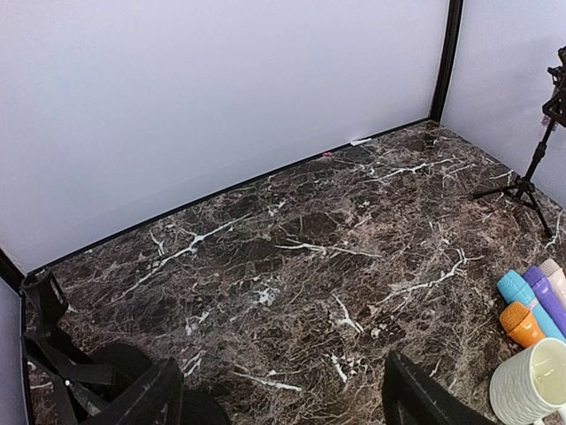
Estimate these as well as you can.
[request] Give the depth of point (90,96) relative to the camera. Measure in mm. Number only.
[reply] 379
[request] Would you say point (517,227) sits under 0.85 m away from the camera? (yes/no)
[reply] Yes.
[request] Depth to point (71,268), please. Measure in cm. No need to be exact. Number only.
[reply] 46
